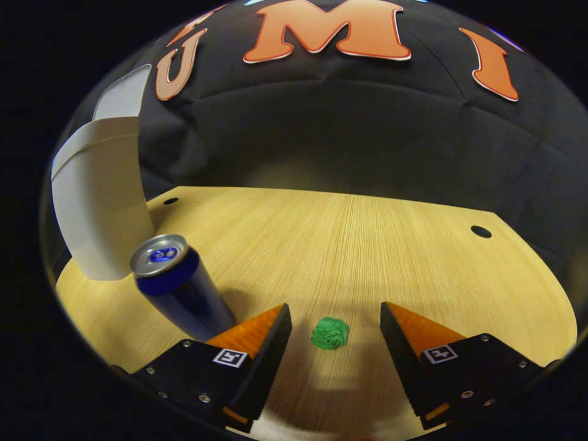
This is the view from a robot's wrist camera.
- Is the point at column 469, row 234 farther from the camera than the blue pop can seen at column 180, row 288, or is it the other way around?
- That would be the point at column 469, row 234.
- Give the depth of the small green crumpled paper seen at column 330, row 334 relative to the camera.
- Looks like 15.2 cm.
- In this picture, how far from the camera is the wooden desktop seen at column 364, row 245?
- The camera is 29.1 cm from the wooden desktop seen at column 364, row 245.
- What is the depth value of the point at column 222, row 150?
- About 49.5 cm.
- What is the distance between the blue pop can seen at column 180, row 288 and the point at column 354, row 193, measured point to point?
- roughly 46.1 cm
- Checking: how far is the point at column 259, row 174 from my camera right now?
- 52.5 cm, roughly.
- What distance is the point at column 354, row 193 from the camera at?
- Around 48.3 cm.
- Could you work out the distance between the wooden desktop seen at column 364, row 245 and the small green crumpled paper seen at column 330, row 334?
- 17.8 cm
